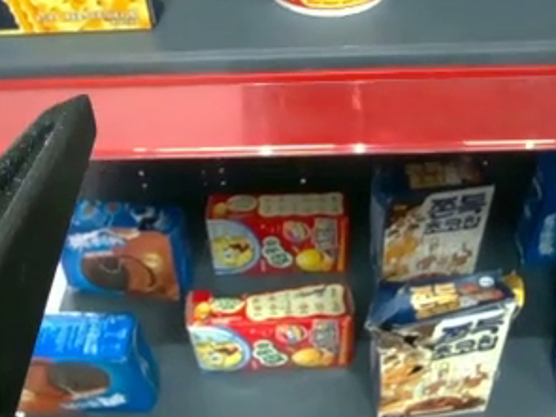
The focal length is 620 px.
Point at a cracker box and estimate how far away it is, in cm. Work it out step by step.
Pixel: (274, 329)
Opposite edges: (189, 333), (351, 324)
Size in pixels = sqrt((351 - 189)**2 + (333 - 324)**2) = 162 px
Real size ~ 14.8 cm
Distance from the camera = focal length * real size / size in pixels = 620 * 14.8 / 162 = 56.6 cm
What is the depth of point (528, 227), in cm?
66.9
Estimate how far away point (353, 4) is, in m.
0.321
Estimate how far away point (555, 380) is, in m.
0.584
